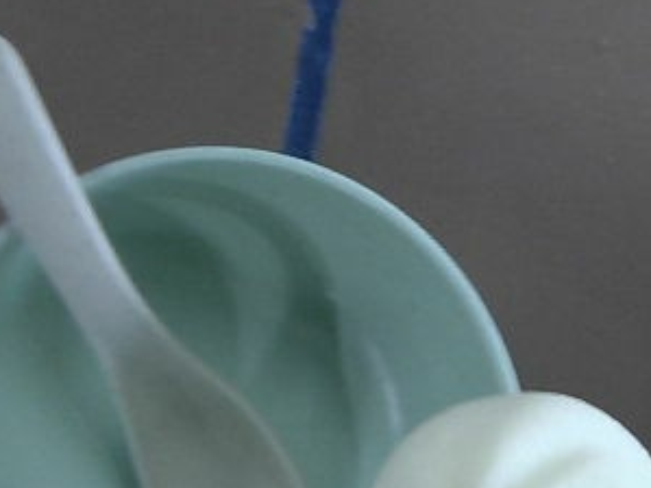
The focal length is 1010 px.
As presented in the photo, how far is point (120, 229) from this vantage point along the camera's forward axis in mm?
252

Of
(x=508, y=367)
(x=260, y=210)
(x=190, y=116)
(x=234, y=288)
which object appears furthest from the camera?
(x=190, y=116)

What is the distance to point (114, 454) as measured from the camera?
26.8 cm

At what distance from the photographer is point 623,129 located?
0.271 meters

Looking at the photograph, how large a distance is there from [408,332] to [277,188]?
0.047 metres

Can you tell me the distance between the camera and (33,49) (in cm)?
29.4

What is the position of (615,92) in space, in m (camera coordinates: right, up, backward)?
(0.080, 0.042, -0.272)

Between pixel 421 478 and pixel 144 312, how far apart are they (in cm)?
10.7

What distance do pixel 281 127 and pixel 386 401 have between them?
8.1 cm

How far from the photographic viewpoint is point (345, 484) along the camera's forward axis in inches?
10.41

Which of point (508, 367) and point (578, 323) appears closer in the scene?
point (508, 367)

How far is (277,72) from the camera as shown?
0.932ft

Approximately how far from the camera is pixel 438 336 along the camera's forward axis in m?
0.233

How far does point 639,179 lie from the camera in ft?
0.883

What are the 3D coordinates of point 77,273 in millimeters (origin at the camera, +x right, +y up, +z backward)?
(-55, -6, -237)

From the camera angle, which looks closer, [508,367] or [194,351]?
[508,367]

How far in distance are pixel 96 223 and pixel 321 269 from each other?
5.4 centimetres

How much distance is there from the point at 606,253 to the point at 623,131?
34mm

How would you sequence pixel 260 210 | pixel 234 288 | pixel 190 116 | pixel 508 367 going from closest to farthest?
pixel 508 367 → pixel 260 210 → pixel 234 288 → pixel 190 116

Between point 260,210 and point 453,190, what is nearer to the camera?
point 260,210

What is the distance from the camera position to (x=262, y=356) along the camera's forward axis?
0.886 ft

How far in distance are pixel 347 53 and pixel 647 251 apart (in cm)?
10.0

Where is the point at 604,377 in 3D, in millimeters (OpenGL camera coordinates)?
(74, -36, -266)
